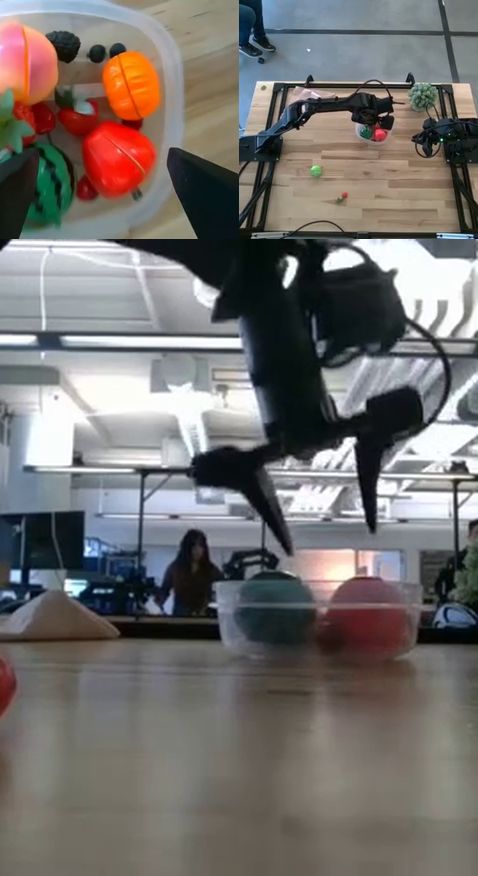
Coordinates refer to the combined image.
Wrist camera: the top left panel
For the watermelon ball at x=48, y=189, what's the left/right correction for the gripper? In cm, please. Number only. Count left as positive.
3.4
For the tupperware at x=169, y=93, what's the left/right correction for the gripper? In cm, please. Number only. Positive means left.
-6.8
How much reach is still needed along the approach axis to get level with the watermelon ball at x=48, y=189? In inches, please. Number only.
0.5
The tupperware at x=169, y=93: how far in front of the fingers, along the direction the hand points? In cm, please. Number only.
11.2
